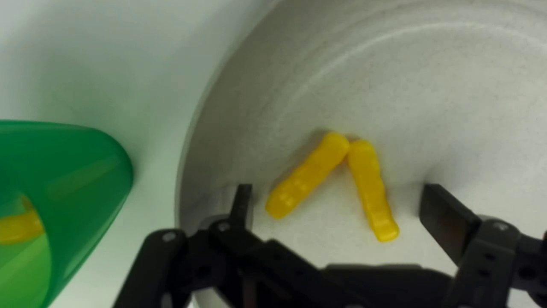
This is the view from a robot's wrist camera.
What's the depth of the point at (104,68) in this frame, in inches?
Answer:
6.4
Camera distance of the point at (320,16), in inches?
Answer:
5.5
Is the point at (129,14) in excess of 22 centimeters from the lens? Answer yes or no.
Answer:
No.
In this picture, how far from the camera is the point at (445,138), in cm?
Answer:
15.7
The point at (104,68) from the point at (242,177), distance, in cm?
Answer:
9.2
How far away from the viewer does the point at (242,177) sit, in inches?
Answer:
6.4
